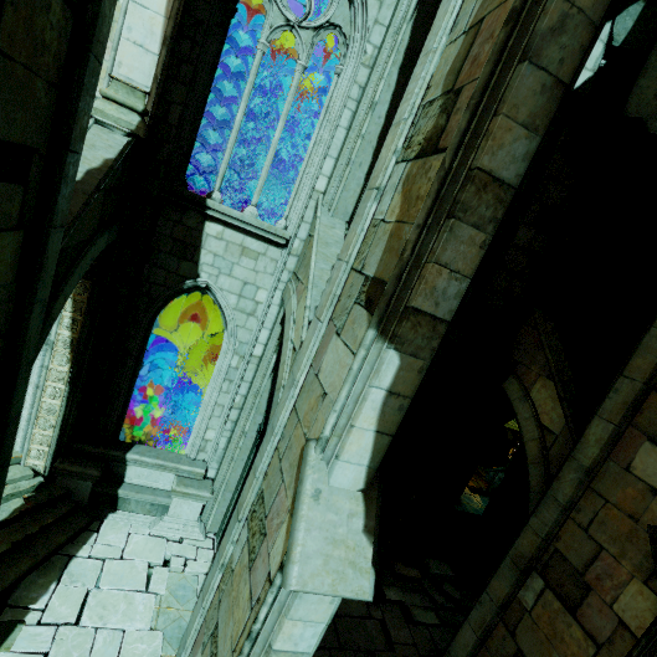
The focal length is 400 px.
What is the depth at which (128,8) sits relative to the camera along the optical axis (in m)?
6.71

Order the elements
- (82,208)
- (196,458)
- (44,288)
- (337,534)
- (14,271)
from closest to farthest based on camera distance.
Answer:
(337,534) → (14,271) → (44,288) → (82,208) → (196,458)

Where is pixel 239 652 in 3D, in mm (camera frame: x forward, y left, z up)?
(4430, 1043, -3767)

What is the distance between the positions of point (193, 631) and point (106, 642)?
67.8 inches

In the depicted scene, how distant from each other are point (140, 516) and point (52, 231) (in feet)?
25.3

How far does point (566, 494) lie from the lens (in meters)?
7.55

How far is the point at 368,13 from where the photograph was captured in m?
7.79

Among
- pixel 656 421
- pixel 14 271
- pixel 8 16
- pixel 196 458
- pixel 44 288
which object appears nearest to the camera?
pixel 8 16

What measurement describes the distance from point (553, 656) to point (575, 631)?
667mm

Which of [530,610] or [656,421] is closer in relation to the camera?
[656,421]

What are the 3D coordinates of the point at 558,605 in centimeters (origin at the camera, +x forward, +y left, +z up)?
(708, -411, -498)

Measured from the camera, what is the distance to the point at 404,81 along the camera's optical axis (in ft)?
26.0

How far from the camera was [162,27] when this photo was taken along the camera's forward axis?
6.88 m

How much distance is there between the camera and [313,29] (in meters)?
8.05

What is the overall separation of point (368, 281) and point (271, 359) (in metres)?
5.03

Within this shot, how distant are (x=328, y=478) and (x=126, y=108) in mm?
7134

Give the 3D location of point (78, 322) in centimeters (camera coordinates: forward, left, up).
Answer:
(780, 501, 11)

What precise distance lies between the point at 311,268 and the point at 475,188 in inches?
157

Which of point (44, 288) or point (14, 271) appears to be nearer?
point (14, 271)

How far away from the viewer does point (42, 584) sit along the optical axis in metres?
7.17

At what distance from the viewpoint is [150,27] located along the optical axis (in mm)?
6851

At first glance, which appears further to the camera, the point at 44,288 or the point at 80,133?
the point at 44,288

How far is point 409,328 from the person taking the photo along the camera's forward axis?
3.72 meters
